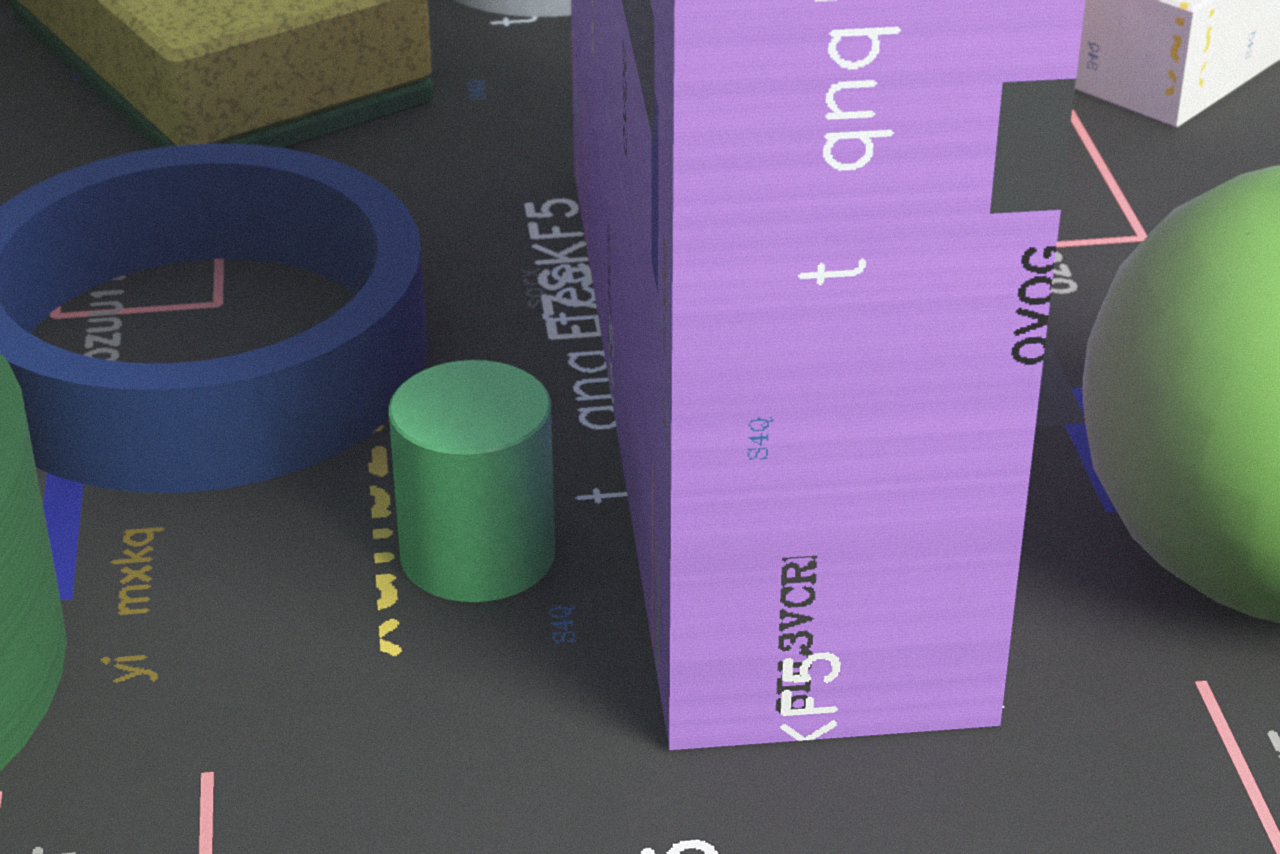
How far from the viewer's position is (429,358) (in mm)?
491

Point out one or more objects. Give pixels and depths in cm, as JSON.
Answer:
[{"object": "cylinder", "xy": [473, 480], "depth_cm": 41.1}]

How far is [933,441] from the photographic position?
0.364m

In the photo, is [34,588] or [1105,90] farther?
[1105,90]

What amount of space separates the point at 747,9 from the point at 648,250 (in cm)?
6.6

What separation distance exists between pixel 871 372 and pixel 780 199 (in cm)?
3.4

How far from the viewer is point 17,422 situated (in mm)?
391

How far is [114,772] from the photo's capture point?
393 millimetres

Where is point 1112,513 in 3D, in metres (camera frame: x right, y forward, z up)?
(0.089, 0.449, -0.016)

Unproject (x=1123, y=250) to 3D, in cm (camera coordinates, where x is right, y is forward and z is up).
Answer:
(10.6, 52.5, 3.9)

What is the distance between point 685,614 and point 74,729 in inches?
4.21

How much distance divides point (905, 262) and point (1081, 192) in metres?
0.213

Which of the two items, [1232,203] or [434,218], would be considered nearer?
[1232,203]

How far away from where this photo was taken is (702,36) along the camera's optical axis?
32.0 centimetres

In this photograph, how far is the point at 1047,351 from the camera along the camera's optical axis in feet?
1.617

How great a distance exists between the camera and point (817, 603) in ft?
1.248

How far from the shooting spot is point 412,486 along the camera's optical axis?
417mm

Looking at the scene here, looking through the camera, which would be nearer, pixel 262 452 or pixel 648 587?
pixel 648 587
